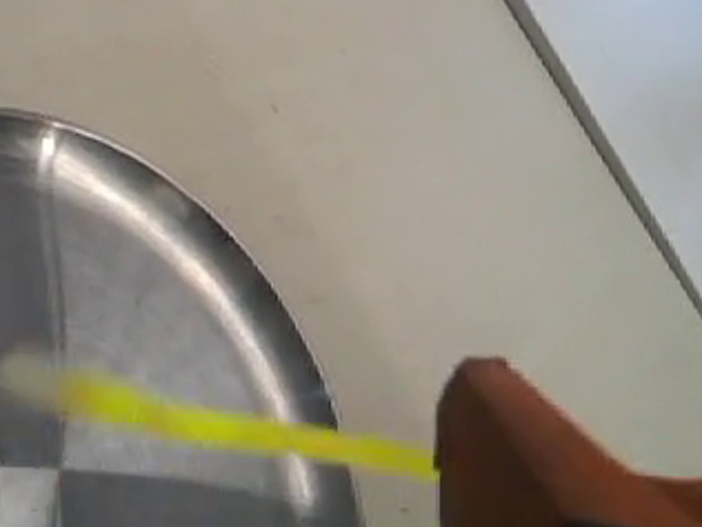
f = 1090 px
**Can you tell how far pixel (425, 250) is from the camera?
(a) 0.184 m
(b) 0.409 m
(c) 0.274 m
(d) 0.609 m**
d

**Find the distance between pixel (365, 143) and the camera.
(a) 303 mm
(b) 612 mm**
b

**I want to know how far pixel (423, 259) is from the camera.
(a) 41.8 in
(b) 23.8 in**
b

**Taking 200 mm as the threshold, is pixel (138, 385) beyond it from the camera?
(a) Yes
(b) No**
a

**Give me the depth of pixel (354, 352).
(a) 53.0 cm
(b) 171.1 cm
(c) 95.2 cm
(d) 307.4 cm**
a

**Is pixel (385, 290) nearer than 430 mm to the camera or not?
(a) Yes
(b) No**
b

